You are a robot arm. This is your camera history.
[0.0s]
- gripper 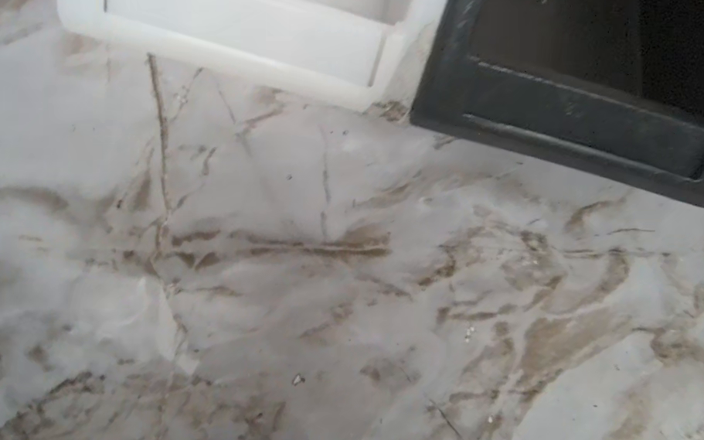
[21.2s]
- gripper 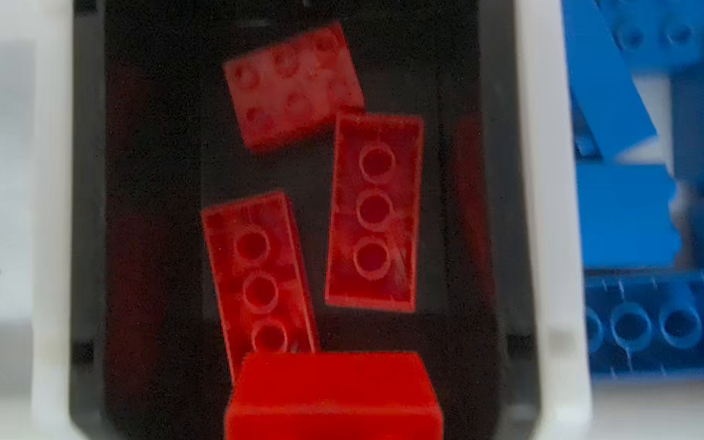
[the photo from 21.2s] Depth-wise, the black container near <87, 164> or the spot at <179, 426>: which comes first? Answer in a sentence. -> It's the black container near <87, 164>.
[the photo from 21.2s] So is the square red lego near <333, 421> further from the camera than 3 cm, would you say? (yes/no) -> Yes.
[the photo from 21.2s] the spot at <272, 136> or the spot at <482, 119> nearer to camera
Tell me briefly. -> The spot at <482, 119>.
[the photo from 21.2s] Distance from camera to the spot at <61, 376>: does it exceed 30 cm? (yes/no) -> No.
